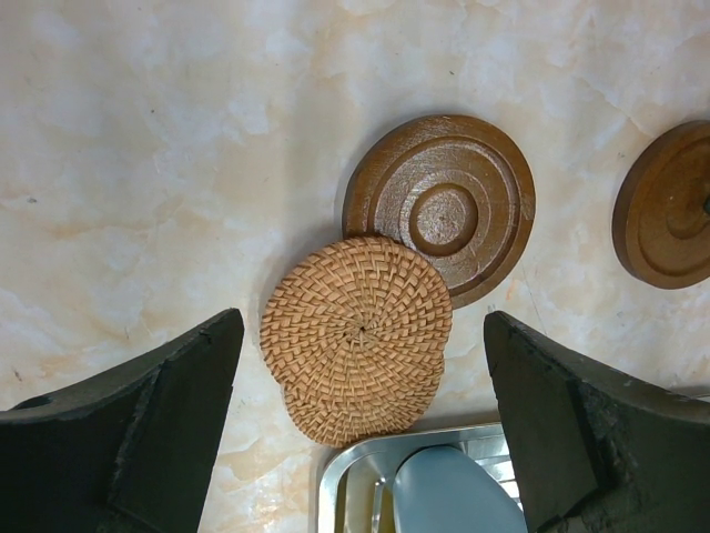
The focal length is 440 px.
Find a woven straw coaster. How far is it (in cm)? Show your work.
Position in the image: (356, 324)
Endpoints: (267, 364), (451, 314)
Size in the image = sqrt((451 - 267)^2 + (364 - 314)^2) = 191 px
Real size ≈ 10.6 cm
Distance = focal length * real size / size in the image = 440 * 10.6 / 191 = 24.4 cm
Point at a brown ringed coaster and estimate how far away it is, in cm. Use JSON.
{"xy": [445, 185], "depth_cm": 23.4}
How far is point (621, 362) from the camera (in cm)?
31.9
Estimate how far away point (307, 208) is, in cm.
22.6
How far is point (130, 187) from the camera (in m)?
0.203
